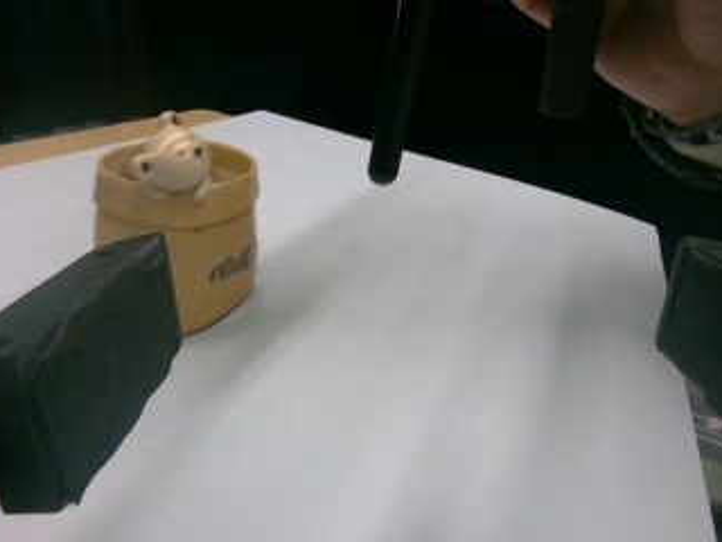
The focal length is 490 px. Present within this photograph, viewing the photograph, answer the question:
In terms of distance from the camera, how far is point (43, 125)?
6.018 ft

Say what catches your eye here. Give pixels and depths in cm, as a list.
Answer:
- cup [177,226]: 22.4 cm

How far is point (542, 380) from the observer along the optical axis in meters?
0.26

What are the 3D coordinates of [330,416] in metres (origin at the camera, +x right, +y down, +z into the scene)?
(-0.013, 0.066, 0.223)

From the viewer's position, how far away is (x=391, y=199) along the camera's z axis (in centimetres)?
46.3

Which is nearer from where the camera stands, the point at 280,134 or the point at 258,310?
the point at 258,310

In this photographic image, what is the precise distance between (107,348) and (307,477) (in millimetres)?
149

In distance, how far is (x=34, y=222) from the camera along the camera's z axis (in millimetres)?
335

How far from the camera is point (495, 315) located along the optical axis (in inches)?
12.40

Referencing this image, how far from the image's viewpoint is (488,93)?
0.82m

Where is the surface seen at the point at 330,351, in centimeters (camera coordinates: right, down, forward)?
(-1.6, 4.3, 26.2)

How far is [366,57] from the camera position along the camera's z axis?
98.9 centimetres

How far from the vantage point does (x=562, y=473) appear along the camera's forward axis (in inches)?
8.28

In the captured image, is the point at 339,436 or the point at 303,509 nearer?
the point at 303,509

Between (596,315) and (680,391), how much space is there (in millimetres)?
76

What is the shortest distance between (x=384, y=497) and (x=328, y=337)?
10.1 centimetres

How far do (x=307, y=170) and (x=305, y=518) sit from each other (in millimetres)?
374
